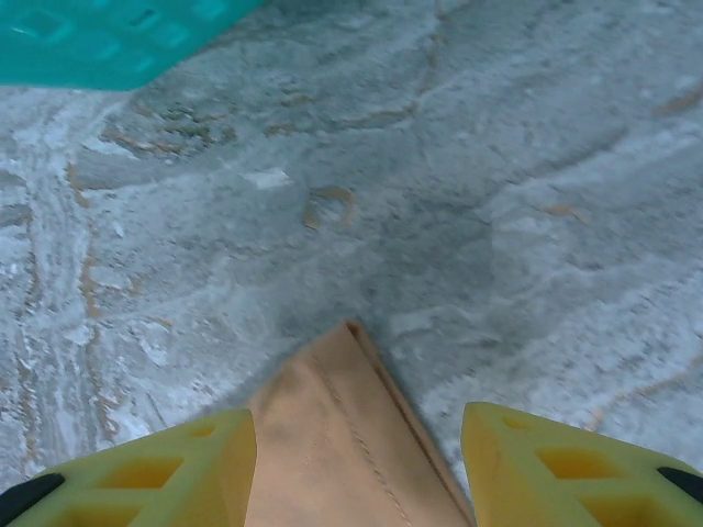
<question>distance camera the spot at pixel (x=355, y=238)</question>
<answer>11.0 centimeters</answer>
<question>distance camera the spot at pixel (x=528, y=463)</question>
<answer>6.5 centimeters</answer>
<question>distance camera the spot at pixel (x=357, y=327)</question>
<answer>11.1 centimeters</answer>
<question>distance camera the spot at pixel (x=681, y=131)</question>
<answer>9.6 centimeters</answer>
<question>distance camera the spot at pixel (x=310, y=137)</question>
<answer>11.1 centimeters</answer>
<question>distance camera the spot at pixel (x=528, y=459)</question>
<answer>6.6 centimeters</answer>
